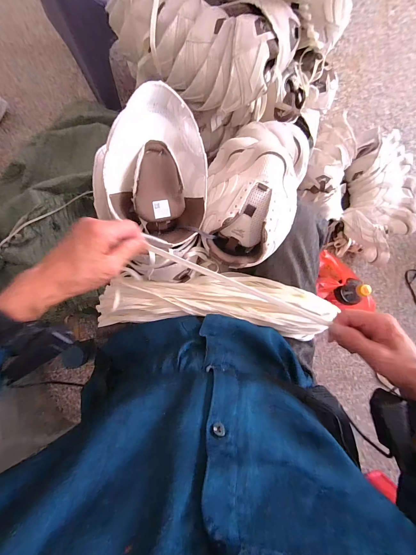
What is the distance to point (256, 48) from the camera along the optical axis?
1.396ft

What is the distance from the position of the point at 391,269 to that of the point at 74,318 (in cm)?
104.6

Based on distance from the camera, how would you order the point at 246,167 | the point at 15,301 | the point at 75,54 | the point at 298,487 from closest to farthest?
the point at 298,487 < the point at 15,301 < the point at 246,167 < the point at 75,54

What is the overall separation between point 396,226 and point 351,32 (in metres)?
0.809

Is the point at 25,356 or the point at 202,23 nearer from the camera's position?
the point at 25,356

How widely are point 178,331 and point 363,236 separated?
69.1cm

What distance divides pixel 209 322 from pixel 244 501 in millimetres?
247

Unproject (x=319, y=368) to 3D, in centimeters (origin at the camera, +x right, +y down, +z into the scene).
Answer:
(37.6, 30.8, 85.9)

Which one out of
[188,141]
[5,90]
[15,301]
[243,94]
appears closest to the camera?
[15,301]

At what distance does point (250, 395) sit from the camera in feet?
0.868

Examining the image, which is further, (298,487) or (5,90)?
(5,90)

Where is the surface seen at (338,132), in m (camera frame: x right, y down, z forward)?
(0.392, -0.434, 0.765)

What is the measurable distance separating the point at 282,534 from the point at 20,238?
78.6cm

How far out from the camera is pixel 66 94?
932 mm

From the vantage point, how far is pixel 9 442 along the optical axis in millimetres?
626

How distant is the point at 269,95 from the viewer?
0.530 m

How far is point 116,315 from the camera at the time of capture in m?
0.451

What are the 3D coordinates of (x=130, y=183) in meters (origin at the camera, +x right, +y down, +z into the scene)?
(-0.112, -0.136, 0.369)

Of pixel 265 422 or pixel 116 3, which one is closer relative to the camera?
pixel 265 422

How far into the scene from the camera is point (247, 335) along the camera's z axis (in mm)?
406

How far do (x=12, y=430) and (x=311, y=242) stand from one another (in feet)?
2.700

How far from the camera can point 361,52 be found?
0.972 meters

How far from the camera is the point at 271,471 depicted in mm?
216
